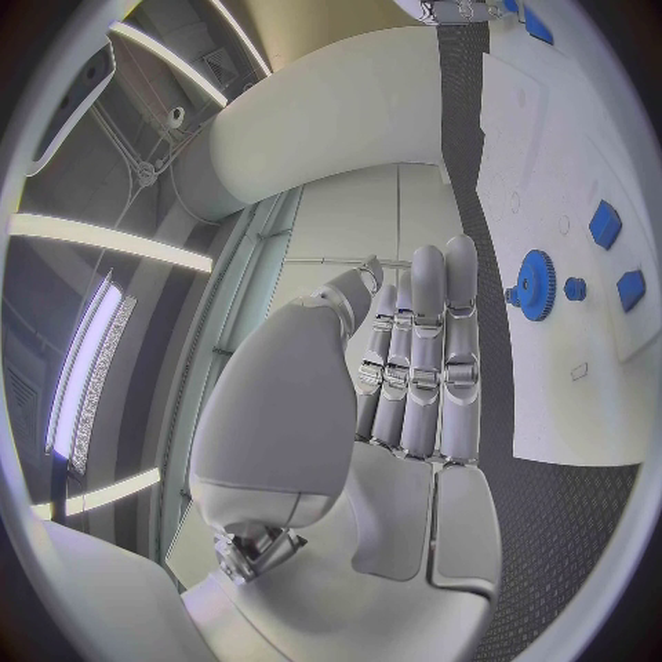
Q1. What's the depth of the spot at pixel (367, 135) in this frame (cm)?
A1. 99.9

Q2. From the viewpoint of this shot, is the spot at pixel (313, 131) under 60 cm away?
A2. No

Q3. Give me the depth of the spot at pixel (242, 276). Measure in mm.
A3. 1809

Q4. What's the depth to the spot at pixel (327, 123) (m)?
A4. 0.952

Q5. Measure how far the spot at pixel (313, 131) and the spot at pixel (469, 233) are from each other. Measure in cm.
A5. 122.9

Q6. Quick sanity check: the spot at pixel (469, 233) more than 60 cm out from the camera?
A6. No

